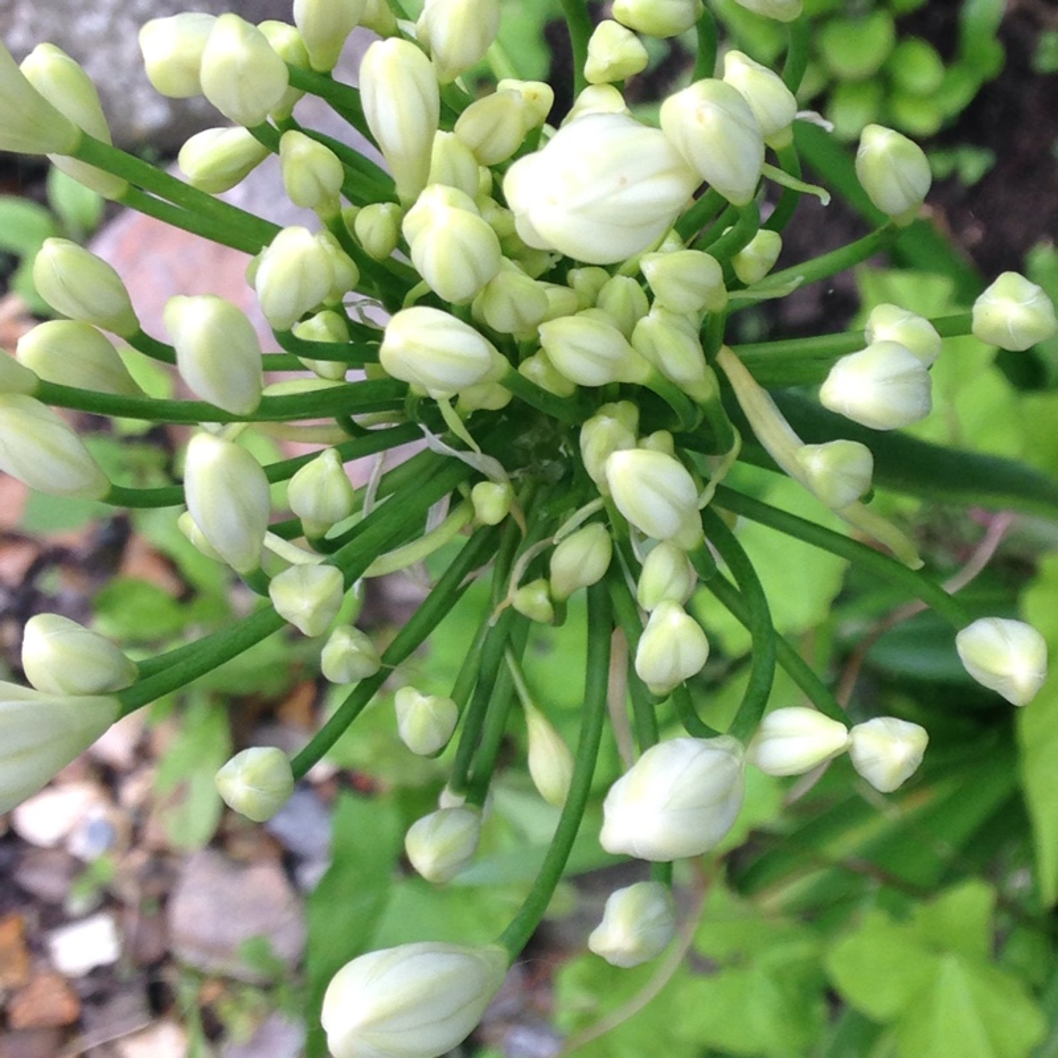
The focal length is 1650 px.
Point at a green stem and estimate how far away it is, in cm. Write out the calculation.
Pixel: (578, 779)
Edges: (512, 959), (605, 586)
Size in pixels = √((605 − 512)² + (959 − 586)²) = 384 px
Actual size ≈ 4.4 cm
Distance = focal length × actual size / size in pixels = 1650 × 4.4 / 384 = 18.9 cm
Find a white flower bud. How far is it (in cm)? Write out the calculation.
Pixel: (599, 189)
Edges: (509, 205), (692, 171)
Size in pixels = √((692 − 509)² + (205 − 171)²) = 186 px
Actual size ≈ 1.9 cm
Distance = focal length × actual size / size in pixels = 1650 × 1.9 / 186 = 16.9 cm
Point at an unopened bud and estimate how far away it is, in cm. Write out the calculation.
Pixel: (1004, 657)
Edges: (963, 628), (1042, 684)
Size in pixels = √((1042 − 963)² + (684 − 628)²) = 97 px
Actual size ≈ 1.1 cm
Distance = focal length × actual size / size in pixels = 1650 × 1.1 / 97 = 18.7 cm
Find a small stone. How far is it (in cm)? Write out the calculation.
Pixel: (85, 944)
Edges: (50, 958), (117, 933)
Size in pixels = √((117 − 50)² + (958 − 933)²) = 72 px
Actual size ≈ 2.1 cm
Distance = focal length × actual size / size in pixels = 1650 × 2.1 / 72 = 48.1 cm
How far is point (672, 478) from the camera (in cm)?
18.1
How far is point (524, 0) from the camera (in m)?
0.392
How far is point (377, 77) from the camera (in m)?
0.182
